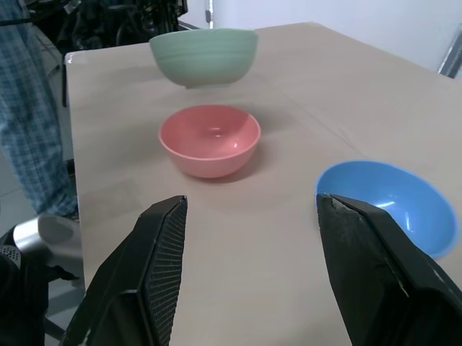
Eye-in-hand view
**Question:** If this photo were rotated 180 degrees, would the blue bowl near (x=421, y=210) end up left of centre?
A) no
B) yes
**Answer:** B) yes

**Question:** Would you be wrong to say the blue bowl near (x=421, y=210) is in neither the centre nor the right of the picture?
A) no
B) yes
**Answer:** B) yes

